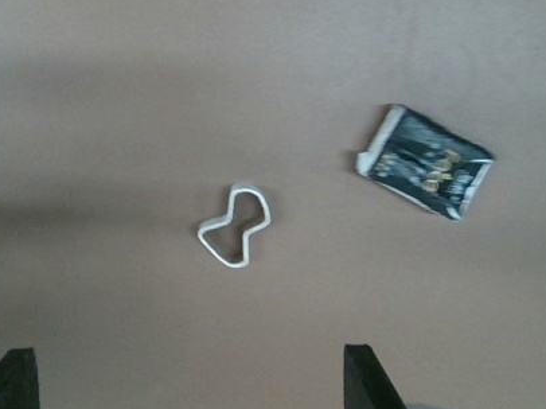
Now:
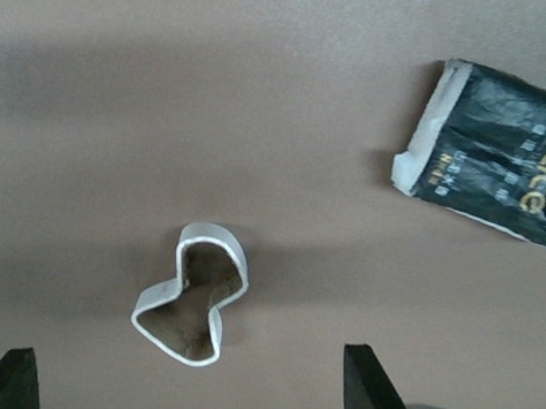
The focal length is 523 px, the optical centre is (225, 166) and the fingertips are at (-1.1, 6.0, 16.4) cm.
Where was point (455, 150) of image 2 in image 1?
[392, 152]
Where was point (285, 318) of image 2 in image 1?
[288, 244]
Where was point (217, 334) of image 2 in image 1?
[247, 248]
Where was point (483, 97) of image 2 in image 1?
[408, 126]
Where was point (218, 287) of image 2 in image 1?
[249, 222]
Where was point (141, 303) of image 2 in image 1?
[204, 226]
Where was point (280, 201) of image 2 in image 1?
[291, 174]
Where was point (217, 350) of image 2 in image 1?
[246, 258]
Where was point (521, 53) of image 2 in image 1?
[435, 104]
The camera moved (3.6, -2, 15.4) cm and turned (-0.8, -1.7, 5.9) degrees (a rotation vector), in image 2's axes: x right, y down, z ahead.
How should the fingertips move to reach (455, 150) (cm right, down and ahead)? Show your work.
Match in image 1: (392, 152)
Lens distortion: small
With the camera's turn undone = (392, 152) rotated by (0.8, 1.7, -5.9) degrees = (407, 126)
Shift in x = 407 - 455 = -48 px
Pixels from centre = 407 - 225 = 182 px
Depth = (focal length * move right - pixels from centre * move ahead) / shift = (523 * 3.6 - 182 * 15.4) / (-48) = (1882.8 - 2802.8) / (-48) = -920 / (-48) = 19.2 cm
Right of the camera = (x - centre x) * depth / focal length = (455 - 225) * 19.2 / 523 = 8.4 cm
Down from the camera = (y - centre y) * depth / focal length = (150 - 166) * 19.2 / 523 = -0.6 cm
Offset = (right, down, depth) - fingertips = (8.4, -0.6, 19.2) - (-1.1, 6.0, 16.4) = (9.5, -6.6, 2.8) cm
Between the fingers? no
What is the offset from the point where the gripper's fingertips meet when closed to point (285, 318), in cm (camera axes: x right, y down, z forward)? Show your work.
Match in image 1: (288, 244)
Lens distortion: small
With the camera's turn undone = (288, 244) rotated by (0.8, 1.7, -5.9) degrees = (311, 229)
Shift in y = 229 - 318 = -89 px
Pixels from centre = 229 - 166 = 63 px
Depth = (focal length * move down - pixels from centre * move ahead) / shift = (523 * (-2) - 63 * 15.4) / (-89) = (-1046 - 970.2) / (-89) = -2016.2 / (-89) = 22.7 cm
Right of the camera = (x - centre x) * depth / focal length = (285 - 225) * 22.7 / 523 = 2.6 cm
Down from the camera = (y - centre y) * depth / focal length = (318 - 166) * 22.7 / 523 = 6.6 cm
Offset = (right, down, depth) - fingertips = (2.6, 6.6, 22.7) - (-1.1, 6.0, 16.4) = (3.7, 0.6, 6.3) cm
Between the fingers? no
